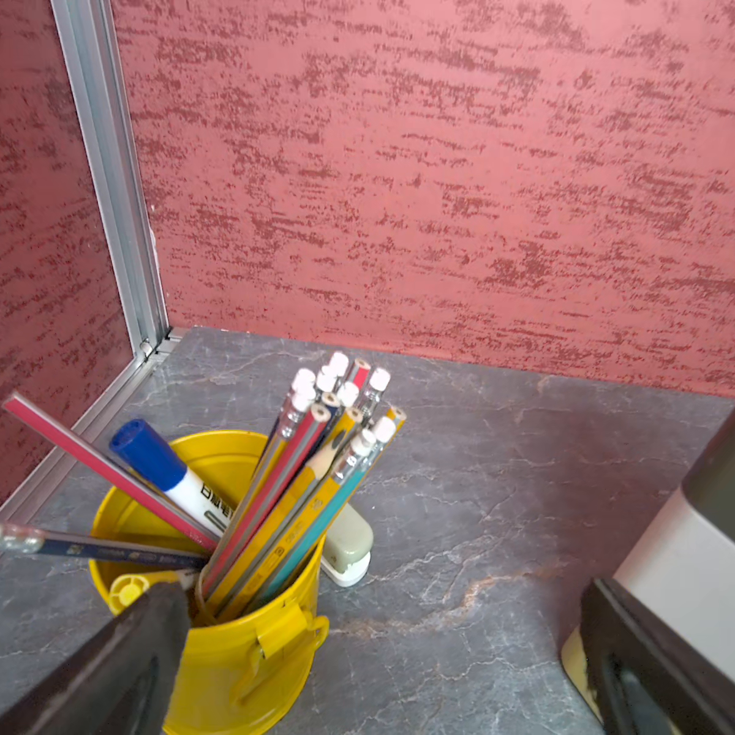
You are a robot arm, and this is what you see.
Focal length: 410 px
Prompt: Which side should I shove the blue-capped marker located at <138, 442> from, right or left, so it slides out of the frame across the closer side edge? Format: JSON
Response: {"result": "right"}

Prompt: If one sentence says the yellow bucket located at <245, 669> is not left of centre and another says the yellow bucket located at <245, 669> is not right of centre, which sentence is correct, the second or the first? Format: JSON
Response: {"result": "the second"}

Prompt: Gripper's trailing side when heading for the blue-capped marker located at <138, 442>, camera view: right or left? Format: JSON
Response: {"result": "right"}

